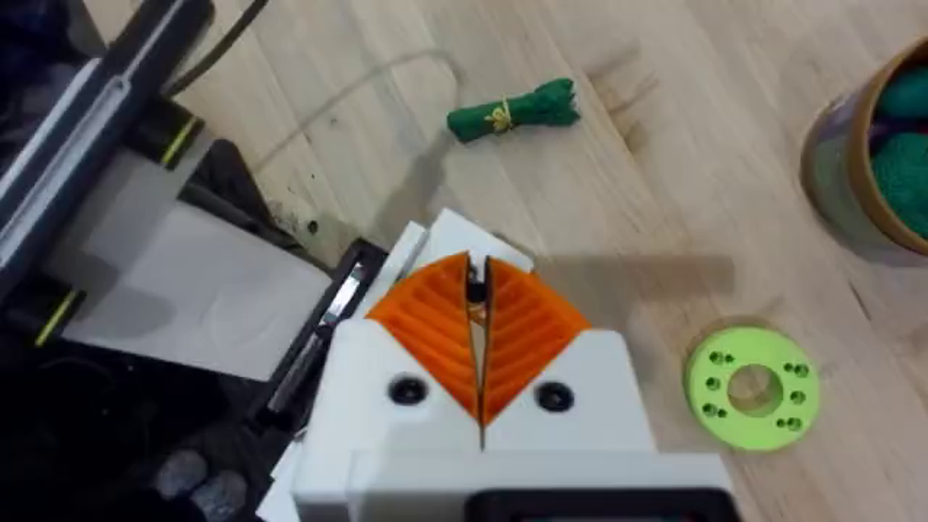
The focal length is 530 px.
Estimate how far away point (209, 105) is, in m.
0.48
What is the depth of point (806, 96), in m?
0.40
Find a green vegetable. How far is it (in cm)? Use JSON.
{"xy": [511, 112], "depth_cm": 41.0}
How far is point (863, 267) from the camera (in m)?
0.39
